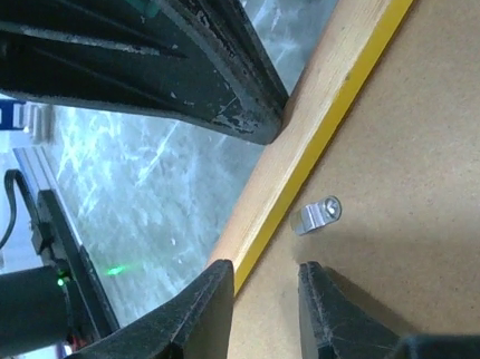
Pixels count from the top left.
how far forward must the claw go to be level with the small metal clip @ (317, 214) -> Roughly 0.5 in
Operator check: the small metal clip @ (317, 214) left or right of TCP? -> Right
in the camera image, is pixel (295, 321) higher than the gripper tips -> No
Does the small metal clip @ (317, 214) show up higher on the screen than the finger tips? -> Yes
